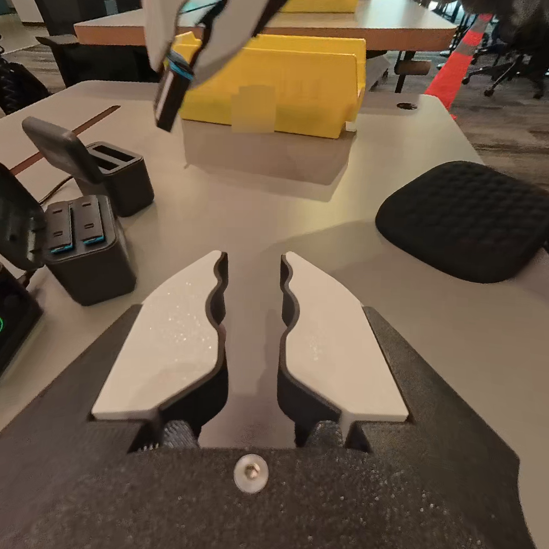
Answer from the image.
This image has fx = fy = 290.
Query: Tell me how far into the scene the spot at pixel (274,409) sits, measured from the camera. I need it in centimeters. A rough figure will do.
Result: Around 17 cm.
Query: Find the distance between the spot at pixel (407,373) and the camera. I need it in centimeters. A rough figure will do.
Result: Somewhere near 7 cm.
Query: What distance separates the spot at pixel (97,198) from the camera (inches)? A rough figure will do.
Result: About 9 in from the camera.
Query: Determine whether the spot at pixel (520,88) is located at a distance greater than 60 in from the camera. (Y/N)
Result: Y
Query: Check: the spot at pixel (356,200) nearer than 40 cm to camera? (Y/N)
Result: Y
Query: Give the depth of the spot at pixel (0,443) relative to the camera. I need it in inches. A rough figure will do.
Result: The camera is 6 in from the spot at pixel (0,443).
